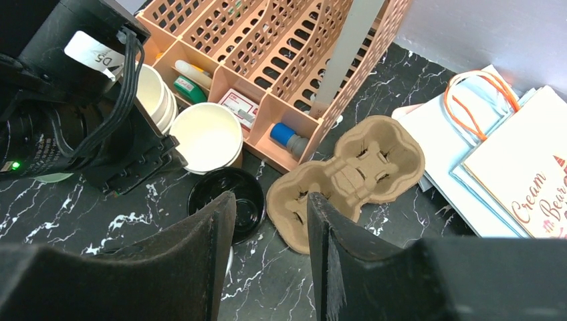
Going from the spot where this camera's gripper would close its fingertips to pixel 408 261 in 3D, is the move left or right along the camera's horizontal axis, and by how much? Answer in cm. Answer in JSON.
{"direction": "right", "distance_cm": 2.5}

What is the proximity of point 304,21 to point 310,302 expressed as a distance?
464 millimetres

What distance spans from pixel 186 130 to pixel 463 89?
398 millimetres

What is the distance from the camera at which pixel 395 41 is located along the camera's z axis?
50.5cm

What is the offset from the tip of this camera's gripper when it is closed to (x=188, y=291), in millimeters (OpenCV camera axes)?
(-17, 16, -73)

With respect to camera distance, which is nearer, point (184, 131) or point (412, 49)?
point (184, 131)

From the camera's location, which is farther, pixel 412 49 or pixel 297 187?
pixel 412 49

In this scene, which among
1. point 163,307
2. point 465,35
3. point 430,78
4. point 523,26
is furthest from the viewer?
point 430,78

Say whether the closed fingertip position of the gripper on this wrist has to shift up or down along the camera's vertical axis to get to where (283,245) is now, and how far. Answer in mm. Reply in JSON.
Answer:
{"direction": "down", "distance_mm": 97}

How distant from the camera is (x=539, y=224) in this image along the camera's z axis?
13.80 inches

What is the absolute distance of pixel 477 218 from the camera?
1.191ft

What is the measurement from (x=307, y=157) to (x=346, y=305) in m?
0.35

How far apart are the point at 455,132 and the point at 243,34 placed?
1.250 ft

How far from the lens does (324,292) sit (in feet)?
0.30

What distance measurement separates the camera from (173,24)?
1.672 ft

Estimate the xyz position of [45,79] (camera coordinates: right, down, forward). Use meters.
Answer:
(-0.115, -0.041, 0.138)

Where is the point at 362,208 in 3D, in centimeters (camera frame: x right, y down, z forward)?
(11.3, 6.5, 41.7)

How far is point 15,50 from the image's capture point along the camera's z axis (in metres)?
0.13

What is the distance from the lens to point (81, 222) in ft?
1.41

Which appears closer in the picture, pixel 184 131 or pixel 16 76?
pixel 16 76

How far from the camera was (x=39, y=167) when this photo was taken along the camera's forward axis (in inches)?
6.29

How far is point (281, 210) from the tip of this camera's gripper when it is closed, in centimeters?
23.3

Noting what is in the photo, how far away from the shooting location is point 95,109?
18.9 cm

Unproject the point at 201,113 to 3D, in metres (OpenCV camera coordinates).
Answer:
(-0.101, -0.061, 0.354)

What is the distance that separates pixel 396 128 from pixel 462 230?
0.566 ft

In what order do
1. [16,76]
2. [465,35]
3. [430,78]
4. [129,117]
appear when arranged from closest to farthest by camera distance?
1. [16,76]
2. [129,117]
3. [465,35]
4. [430,78]

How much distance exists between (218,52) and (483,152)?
43.3 cm
